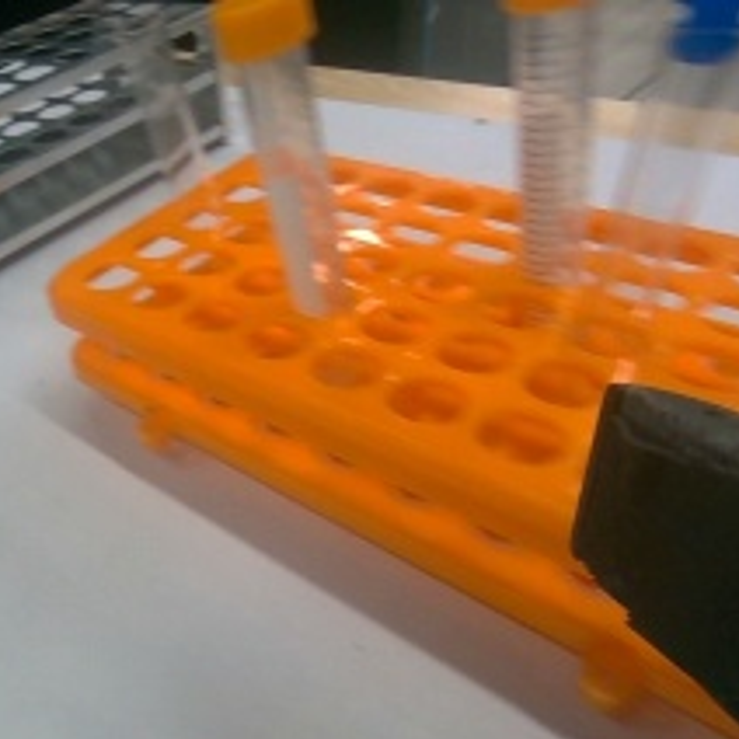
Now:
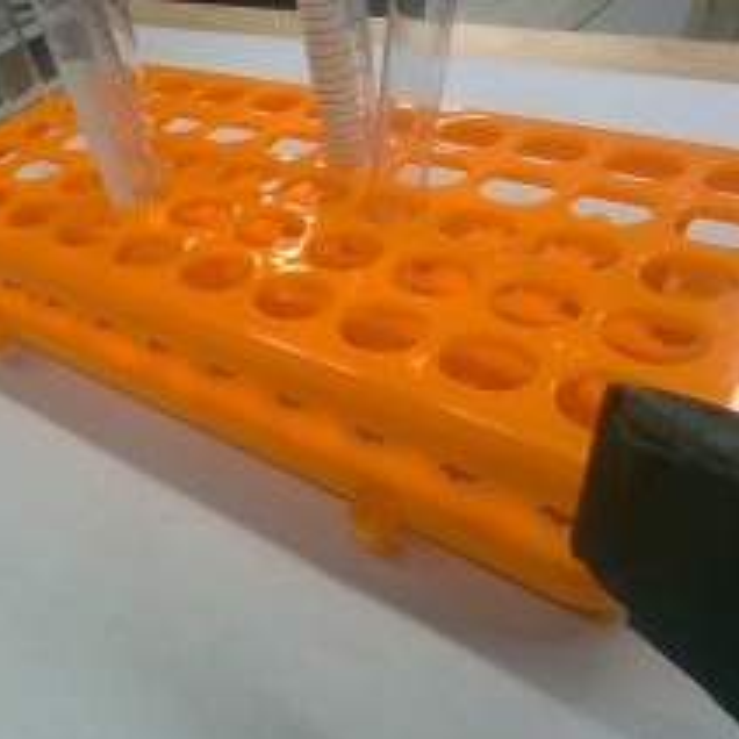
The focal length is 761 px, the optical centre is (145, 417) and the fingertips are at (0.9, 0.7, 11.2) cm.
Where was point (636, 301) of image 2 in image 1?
out of view
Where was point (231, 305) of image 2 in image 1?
[424, 427]
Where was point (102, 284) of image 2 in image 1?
[275, 391]
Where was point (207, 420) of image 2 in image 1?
[405, 547]
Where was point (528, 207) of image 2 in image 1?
out of view
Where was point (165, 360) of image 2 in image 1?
[350, 476]
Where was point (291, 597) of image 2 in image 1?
out of view
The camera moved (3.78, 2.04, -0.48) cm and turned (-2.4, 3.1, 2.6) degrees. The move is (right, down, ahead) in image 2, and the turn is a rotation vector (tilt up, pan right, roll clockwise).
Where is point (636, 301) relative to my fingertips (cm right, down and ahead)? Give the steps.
In image 1: out of view, so can't triangulate
Estimated depth ≈ 15.3 cm
Right of the camera = (x - centre x) × depth / focal length = (636 - 145) × 15.3 / 761 = 9.9 cm
Down from the camera = (y - centre y) × depth / focal length = (301 - 417) × 15.3 / 761 = -2.3 cm
From the fingertips = (right, down, depth) - fingertips = (9.9, -2.3, 15.3) - (0.9, 0.7, 11.2) = (9.0, -3.0, 4.1) cm
Between the fingers? no
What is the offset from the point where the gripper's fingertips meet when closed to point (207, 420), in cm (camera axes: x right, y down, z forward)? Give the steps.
In image 1: (405, 547)
Lens distortion: small
Without the rotation = (405, 547) rotated by (2.4, -3.1, -2.6) degrees = (363, 502)
Disparity in x = 363 - 207 = 156 px
Pixels from centre = 363 - 145 = 218 px
Depth = (focal length × move right - pixels from centre × move ahead) / disparity = (761 × 3.78 - 218 × (-0.48)) / 156 = (2876.58 - (-104.64)) / 156 = 2981.22 / 156 = 19.1 cm
Right of the camera = (x - centre x) × depth / focal length = (207 - 145) × 19.1 / 761 = 1.6 cm
Down from the camera = (y - centre y) × depth / focal length = (420 - 417) × 19.1 / 761 = 0.1 cm
From the fingertips = (right, down, depth) - fingertips = (1.6, 0.1, 19.1) - (0.9, 0.7, 11.2) = (0.7, -0.6, 7.9) cm
Between the fingers? no
